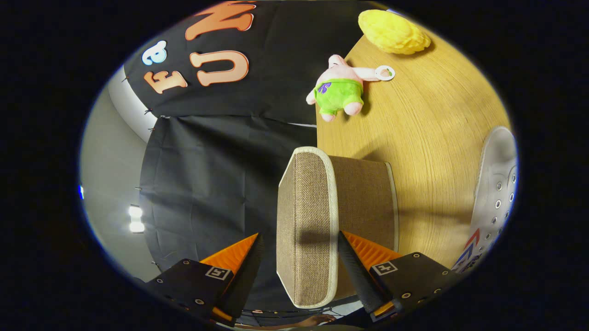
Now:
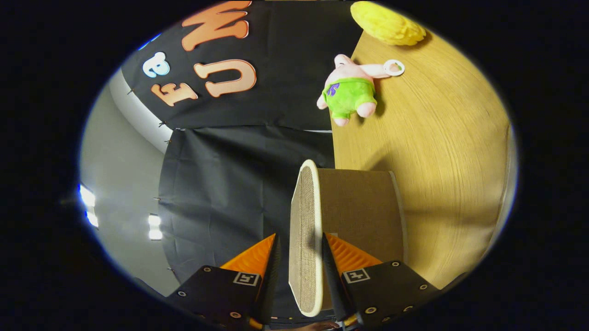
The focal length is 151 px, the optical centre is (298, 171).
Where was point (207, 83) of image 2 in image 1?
[199, 72]
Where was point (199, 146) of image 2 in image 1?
[183, 134]
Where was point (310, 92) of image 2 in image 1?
[299, 86]
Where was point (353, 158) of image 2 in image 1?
[336, 151]
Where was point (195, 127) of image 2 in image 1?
[180, 115]
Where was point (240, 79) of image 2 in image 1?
[232, 70]
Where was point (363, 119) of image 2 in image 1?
[349, 117]
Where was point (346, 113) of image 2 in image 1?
[334, 110]
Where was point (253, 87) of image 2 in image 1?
[243, 78]
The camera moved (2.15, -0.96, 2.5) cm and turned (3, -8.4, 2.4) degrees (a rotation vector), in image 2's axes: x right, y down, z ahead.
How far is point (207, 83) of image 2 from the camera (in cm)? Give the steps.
Match in image 1: (199, 72)
Lens distortion: too large to triangulate
Depth by eye ≈ 58.1 cm
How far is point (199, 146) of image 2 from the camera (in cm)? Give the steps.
Match in image 1: (183, 134)
Lens distortion: too large to triangulate
Depth by eye ≈ 95.7 cm
